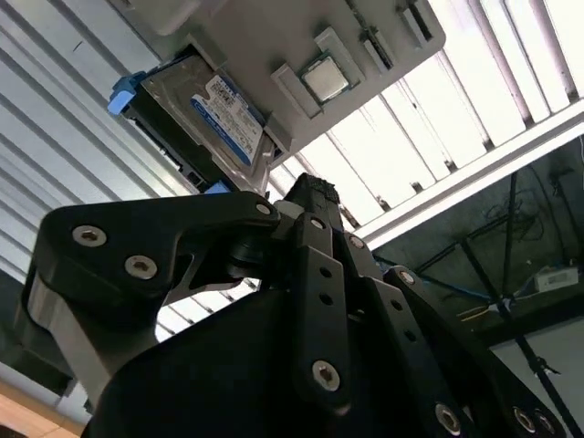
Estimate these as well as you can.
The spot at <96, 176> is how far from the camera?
40.3 centimeters
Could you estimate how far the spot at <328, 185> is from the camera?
16.5 centimeters
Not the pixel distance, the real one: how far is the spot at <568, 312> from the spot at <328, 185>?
186.8 centimeters
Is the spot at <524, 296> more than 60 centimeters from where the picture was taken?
Yes
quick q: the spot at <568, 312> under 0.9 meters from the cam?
No
